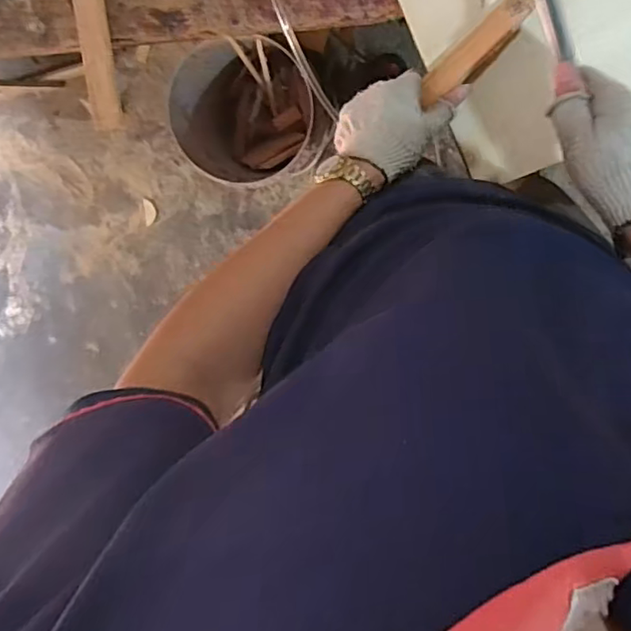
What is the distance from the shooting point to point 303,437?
0.869ft

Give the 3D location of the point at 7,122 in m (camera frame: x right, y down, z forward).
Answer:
(-0.712, -0.472, 1.410)

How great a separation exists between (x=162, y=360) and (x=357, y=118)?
0.916 ft

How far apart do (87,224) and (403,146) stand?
1.16m

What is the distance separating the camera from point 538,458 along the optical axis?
24.5 centimetres

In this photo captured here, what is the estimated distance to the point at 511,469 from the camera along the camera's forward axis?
0.794 feet

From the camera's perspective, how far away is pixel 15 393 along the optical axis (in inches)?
68.79

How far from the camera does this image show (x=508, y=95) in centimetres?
53.2

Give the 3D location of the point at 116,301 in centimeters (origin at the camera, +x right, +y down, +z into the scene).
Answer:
(-47.9, -6.3, 156.8)

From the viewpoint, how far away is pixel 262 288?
1.546 ft

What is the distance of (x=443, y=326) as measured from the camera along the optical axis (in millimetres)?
321

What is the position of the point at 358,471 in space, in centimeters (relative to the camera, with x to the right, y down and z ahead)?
(2.0, 5.7, 24.9)

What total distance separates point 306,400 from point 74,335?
1.45 metres

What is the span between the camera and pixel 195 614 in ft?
0.72

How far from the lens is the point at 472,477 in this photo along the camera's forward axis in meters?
0.24
